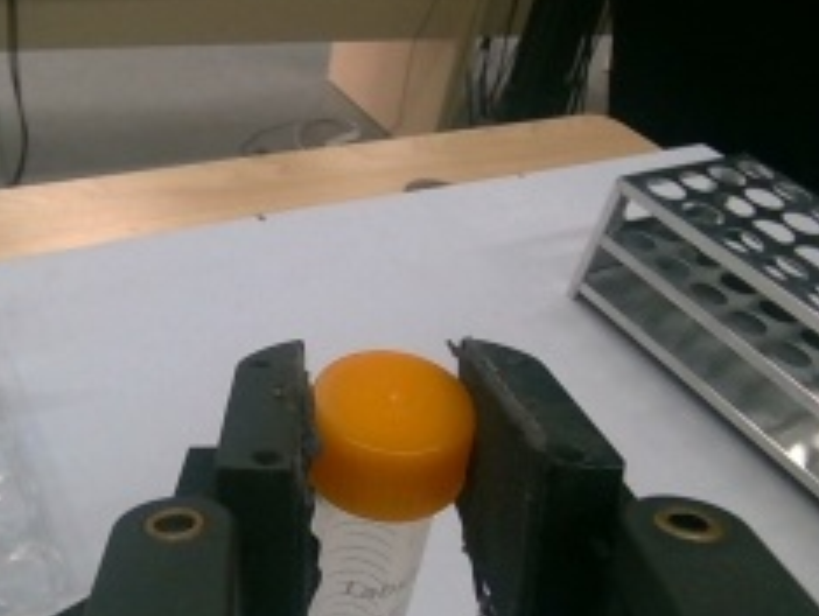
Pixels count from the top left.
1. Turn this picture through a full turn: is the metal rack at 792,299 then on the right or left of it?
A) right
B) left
A
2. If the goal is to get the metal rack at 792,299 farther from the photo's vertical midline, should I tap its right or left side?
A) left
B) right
A
